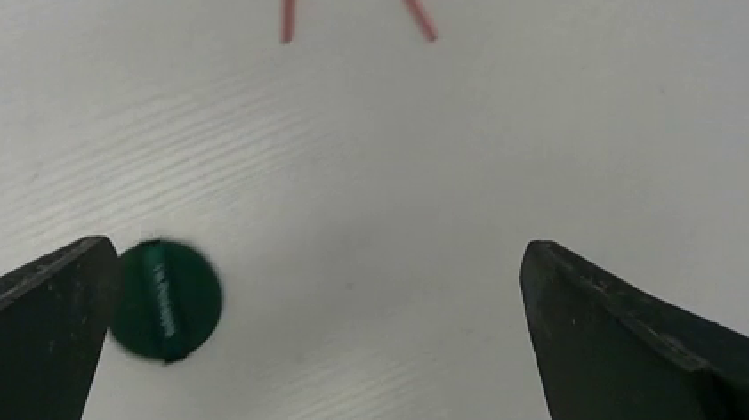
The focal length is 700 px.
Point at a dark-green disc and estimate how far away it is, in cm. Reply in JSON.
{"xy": [168, 312], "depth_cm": 29.3}
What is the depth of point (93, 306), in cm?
13.8
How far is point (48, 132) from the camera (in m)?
0.301
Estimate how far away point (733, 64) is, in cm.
35.0
